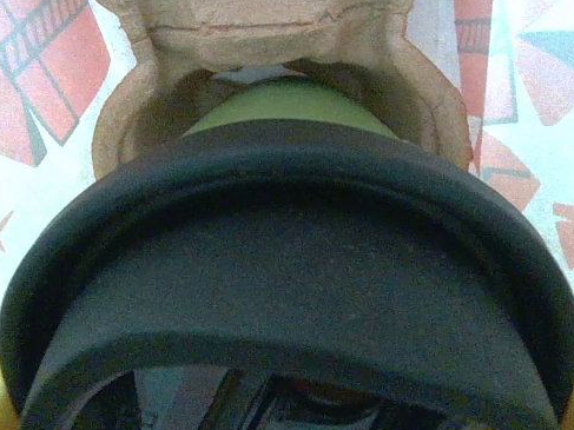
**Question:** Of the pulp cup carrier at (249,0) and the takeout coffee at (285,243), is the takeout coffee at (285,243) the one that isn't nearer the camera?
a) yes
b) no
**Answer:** b)

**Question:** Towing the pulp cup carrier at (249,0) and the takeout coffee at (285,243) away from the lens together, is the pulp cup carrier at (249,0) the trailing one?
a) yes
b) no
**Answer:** b)

